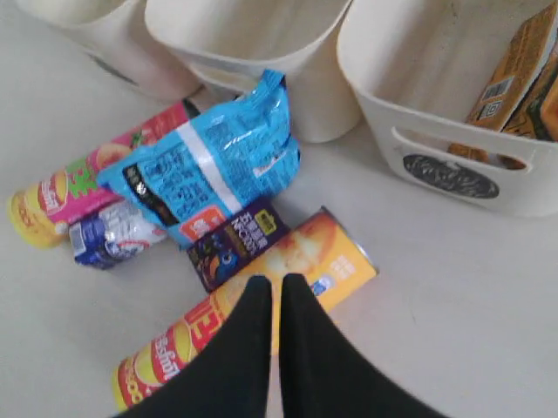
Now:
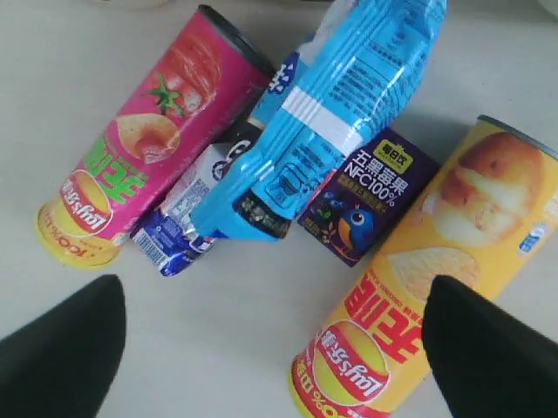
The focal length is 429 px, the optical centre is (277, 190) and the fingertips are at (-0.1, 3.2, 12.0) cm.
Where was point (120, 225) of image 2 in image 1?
[67, 215]
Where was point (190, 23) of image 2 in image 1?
[173, 106]
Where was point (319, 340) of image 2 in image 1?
[155, 336]
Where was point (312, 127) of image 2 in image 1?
[186, 144]
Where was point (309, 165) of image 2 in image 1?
[175, 160]
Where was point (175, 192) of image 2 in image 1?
[114, 203]
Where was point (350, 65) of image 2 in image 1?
[221, 121]
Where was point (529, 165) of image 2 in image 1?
[328, 231]
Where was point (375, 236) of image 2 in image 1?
[232, 273]
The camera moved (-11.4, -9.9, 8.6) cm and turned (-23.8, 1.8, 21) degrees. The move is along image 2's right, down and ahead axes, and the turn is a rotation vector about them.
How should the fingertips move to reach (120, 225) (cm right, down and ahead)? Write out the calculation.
Match in image 1: (67, 215)
Lens distortion: small
Without the rotation = (67, 215) rotated by (23.8, -1.8, -21) degrees = (35, 116)
Disparity in y = 116 - 225 = -109 px
Pixels from centre = 116 - 190 = -74 px
Depth = (focal length * move down - pixels from centre * move ahead) / disparity = (429 * (-9.9) - (-74) * 8.6) / (-109) = (-4247.1 - (-636.4)) / (-109) = -3610.7 / (-109) = 33.1 cm
Right of the camera = (x - centre x) * depth / focal length = (120 - 277) * 33.1 / 429 = -12.1 cm
Down from the camera = (y - centre y) * depth / focal length = (225 - 190) * 33.1 / 429 = 2.7 cm
Offset = (right, down, depth) - fingertips = (-12.1, 2.7, 33.1) - (-0.1, 3.2, 12.0) = (-12.0, -0.5, 21.1) cm
If I closed now, would that point be between the fingertips? no
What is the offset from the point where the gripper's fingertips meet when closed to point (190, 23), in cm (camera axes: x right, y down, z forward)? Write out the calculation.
Match in image 1: (173, 106)
Lens distortion: small
Without the rotation = (173, 106) rotated by (23.8, -1.8, -21) degrees = (76, -48)
Disparity in x = 76 - 190 = -114 px
Pixels from centre = 76 - 277 = -201 px
Depth = (focal length * move right - pixels from centre * move ahead) / disparity = (429 * (-11.4) - (-201) * 8.6) / (-114) = (-4890.6 - (-1728.6)) / (-114) = -3162 / (-114) = 27.7 cm
Right of the camera = (x - centre x) * depth / focal length = (190 - 277) * 27.7 / 429 = -5.6 cm
Down from the camera = (y - centre y) * depth / focal length = (23 - 190) * 27.7 / 429 = -10.8 cm
Offset = (right, down, depth) - fingertips = (-5.6, -10.8, 27.7) - (-0.1, 3.2, 12.0) = (-5.5, -14.0, 15.7) cm
If I closed now, would that point be between the fingertips? no
